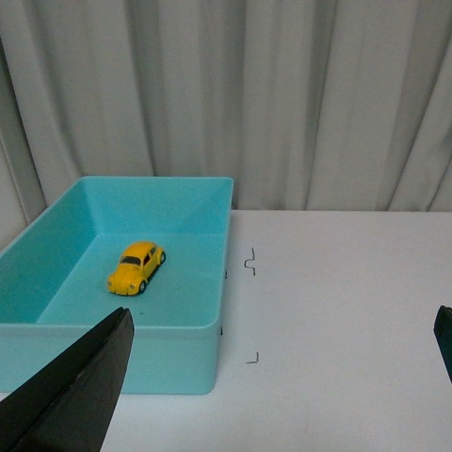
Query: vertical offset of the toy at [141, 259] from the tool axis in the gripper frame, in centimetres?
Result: 20.3 cm down
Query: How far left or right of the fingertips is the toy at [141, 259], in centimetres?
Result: 14.0 cm left
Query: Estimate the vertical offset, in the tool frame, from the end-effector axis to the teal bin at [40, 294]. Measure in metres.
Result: 0.223 m down
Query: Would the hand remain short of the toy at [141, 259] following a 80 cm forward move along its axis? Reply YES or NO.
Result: NO
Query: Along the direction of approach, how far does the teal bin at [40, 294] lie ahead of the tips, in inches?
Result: Approximately 10.9 in
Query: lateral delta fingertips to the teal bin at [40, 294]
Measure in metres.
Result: 0.255 m left
